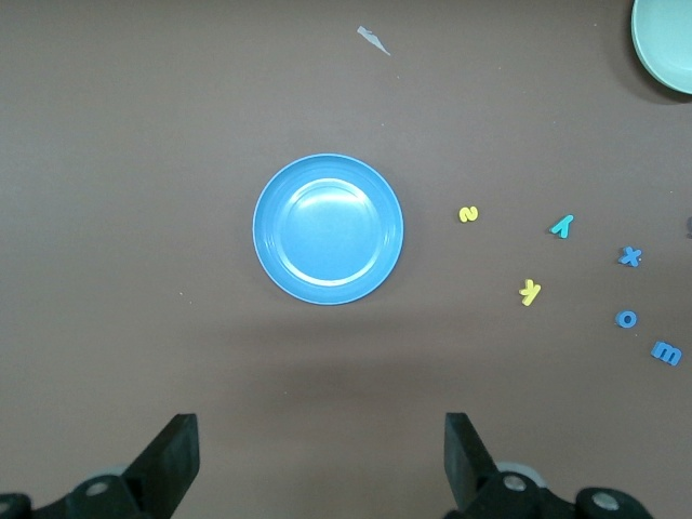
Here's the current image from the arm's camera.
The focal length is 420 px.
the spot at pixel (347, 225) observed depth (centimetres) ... 57
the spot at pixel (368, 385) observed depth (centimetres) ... 59
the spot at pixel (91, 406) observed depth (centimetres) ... 59
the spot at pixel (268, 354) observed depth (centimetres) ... 59
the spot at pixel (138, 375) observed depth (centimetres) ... 59
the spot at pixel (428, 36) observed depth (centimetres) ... 55
